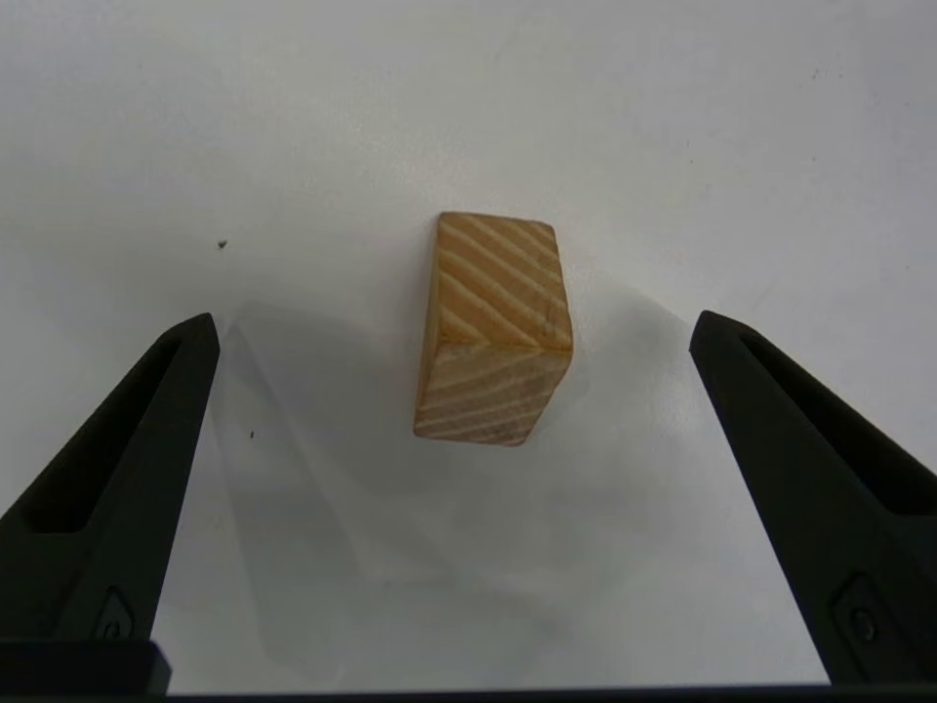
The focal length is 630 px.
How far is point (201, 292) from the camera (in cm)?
12.9
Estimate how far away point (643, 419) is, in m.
0.143
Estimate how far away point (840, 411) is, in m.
0.090
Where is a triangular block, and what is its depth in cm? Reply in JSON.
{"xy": [493, 333], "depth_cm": 11.4}
